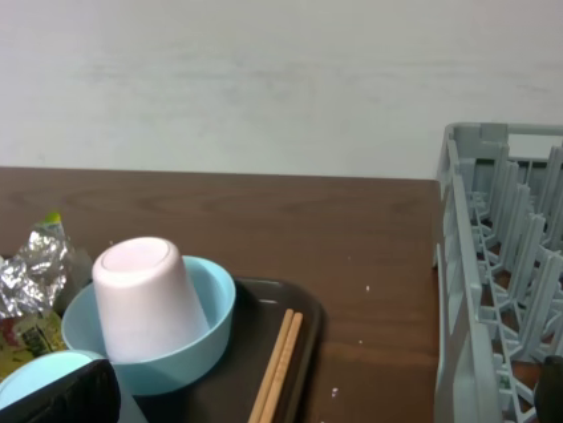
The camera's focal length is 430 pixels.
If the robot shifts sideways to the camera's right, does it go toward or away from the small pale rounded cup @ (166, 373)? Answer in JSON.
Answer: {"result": "away from"}
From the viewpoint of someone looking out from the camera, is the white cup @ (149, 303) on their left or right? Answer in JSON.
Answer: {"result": "left"}
